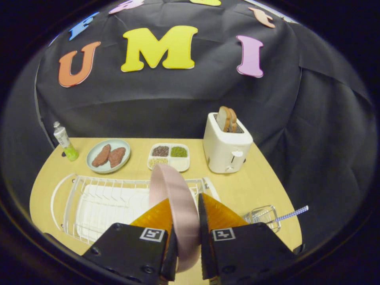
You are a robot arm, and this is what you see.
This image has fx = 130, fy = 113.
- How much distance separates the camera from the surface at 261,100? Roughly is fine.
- approximately 601 millimeters
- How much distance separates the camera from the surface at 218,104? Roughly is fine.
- approximately 609 millimeters
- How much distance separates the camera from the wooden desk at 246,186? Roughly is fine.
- approximately 399 millimeters
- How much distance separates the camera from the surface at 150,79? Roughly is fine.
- approximately 493 millimeters
